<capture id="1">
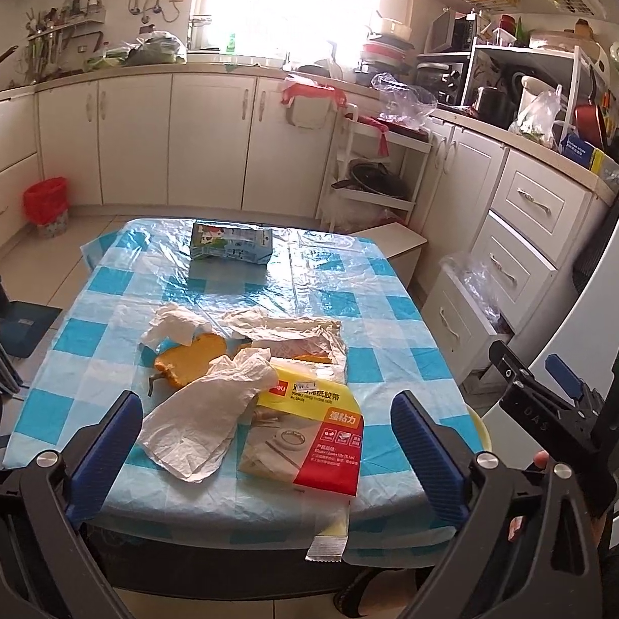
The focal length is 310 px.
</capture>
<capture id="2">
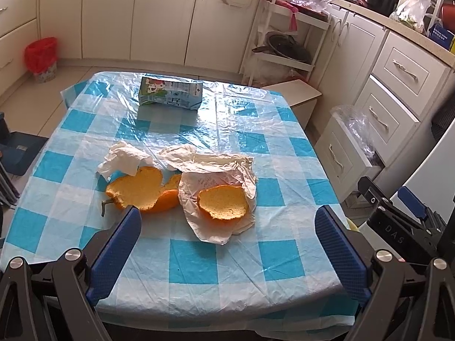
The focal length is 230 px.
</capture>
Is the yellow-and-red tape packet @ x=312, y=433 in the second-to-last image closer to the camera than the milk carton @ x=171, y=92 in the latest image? Yes.
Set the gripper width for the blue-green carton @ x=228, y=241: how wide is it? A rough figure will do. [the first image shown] 6 cm.
